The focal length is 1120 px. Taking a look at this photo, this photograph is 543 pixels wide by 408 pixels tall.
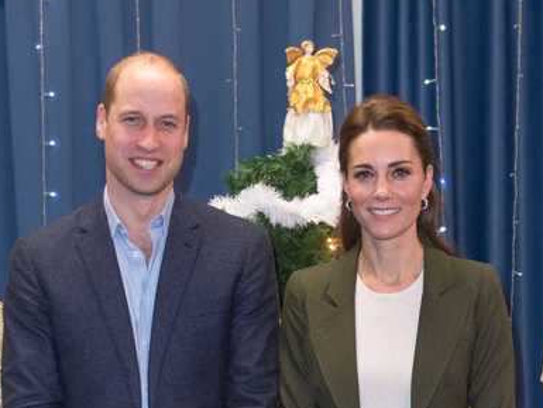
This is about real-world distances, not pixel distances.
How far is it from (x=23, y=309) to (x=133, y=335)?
0.24 metres

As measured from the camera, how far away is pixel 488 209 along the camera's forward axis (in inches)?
179

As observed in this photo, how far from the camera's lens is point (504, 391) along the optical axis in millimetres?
2505

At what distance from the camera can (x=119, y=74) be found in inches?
97.2

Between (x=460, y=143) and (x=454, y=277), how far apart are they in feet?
6.84

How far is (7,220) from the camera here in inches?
177

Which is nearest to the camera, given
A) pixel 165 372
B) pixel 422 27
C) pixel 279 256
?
pixel 165 372

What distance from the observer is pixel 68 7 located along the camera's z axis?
4.40m

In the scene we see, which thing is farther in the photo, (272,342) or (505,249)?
(505,249)

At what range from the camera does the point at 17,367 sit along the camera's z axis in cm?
235

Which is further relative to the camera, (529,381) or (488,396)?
(529,381)

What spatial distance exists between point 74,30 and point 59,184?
62 centimetres

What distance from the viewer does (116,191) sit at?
8.11 feet

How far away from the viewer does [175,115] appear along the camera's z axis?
245 centimetres

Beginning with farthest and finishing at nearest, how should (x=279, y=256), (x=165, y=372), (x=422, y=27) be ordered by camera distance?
1. (x=422, y=27)
2. (x=279, y=256)
3. (x=165, y=372)

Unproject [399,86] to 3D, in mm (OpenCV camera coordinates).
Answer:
(519, -473, 4523)

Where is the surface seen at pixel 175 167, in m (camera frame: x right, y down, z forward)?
(-0.21, -0.08, 2.46)

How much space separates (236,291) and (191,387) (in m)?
0.23

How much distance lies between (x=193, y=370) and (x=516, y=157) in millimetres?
2497

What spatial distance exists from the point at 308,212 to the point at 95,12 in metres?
1.43

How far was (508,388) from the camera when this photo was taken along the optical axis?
8.25ft

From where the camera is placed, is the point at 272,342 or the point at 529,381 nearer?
the point at 272,342

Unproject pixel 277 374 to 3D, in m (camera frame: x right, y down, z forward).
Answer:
(0.01, 0.38, 2.47)
